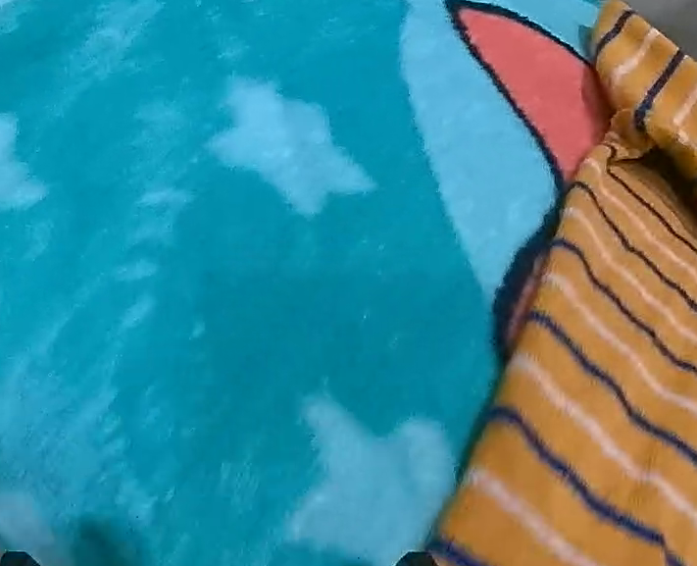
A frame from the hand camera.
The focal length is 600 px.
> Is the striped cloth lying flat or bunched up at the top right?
It is bunched up at the top right.
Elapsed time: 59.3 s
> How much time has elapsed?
The elapsed time is 59.3 s.
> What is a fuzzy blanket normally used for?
Keeping warm
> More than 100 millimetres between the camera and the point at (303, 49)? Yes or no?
yes
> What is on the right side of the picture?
An orange striped cloth
